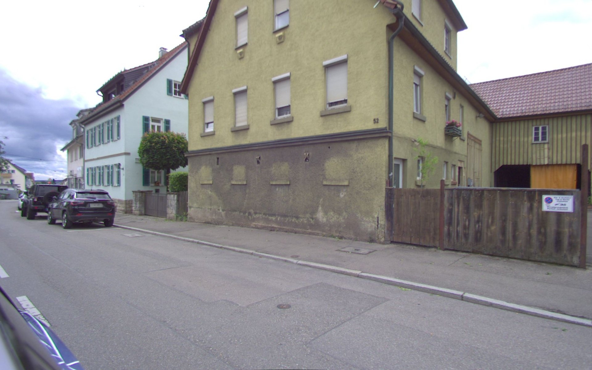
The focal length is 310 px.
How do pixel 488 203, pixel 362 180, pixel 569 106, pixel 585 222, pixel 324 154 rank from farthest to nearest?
pixel 569 106 > pixel 324 154 > pixel 362 180 > pixel 488 203 > pixel 585 222

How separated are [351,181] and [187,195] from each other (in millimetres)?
8791

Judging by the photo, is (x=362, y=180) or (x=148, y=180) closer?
(x=362, y=180)

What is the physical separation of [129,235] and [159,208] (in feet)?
20.2

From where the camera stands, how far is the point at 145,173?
2017 centimetres

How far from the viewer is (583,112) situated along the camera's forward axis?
17398 mm

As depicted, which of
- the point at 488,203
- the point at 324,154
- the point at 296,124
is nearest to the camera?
the point at 488,203

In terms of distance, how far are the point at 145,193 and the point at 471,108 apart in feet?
61.5

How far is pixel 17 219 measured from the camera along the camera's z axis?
17827 mm

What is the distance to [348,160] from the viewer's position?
28.6 ft

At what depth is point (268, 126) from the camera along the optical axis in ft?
35.6

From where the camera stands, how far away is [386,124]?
7.97 metres

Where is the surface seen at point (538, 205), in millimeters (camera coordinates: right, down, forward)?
(4774, 412, 5944)

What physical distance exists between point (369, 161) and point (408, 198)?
140 cm

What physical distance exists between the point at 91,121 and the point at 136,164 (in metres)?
7.97

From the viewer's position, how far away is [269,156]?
10730 millimetres

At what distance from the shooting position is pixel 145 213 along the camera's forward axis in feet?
59.0

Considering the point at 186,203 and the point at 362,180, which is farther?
the point at 186,203

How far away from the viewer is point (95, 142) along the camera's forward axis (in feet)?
78.1

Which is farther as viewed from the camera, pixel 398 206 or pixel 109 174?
pixel 109 174

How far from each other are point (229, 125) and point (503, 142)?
18145 millimetres

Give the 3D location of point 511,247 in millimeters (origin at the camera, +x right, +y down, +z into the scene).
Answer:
(4469, 1247, 6245)

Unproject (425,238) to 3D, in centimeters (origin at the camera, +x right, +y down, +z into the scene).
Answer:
(317, 125, 729)
